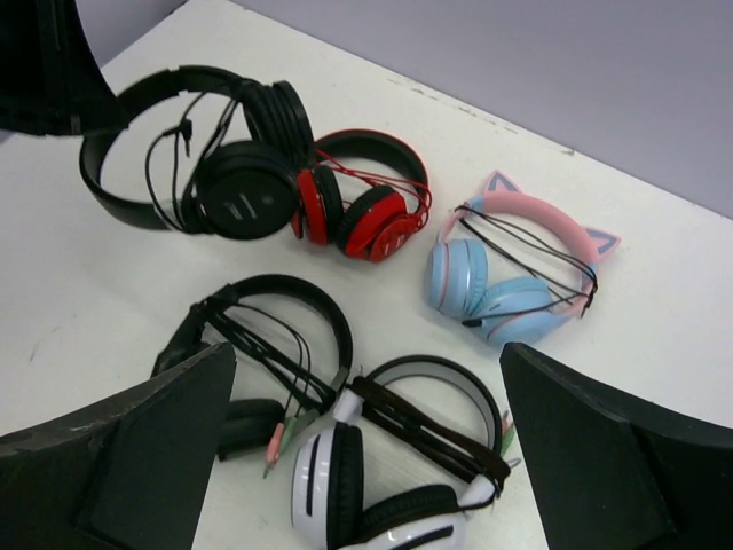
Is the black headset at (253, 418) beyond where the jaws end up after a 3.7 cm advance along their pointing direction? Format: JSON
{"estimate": true}
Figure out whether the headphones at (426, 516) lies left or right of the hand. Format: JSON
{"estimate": "right"}
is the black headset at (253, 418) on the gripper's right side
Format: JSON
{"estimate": false}
